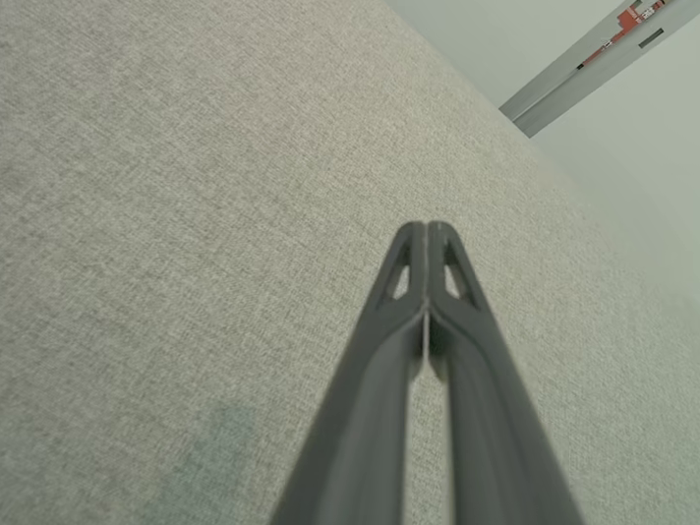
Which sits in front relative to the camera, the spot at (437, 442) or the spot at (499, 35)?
the spot at (437, 442)
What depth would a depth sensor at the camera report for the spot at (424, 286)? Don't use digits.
eight centimetres
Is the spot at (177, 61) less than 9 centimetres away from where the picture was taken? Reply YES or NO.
NO
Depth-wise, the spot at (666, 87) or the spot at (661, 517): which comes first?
the spot at (661, 517)
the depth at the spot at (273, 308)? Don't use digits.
nineteen centimetres
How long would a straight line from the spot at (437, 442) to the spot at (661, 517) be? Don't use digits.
seventeen centimetres
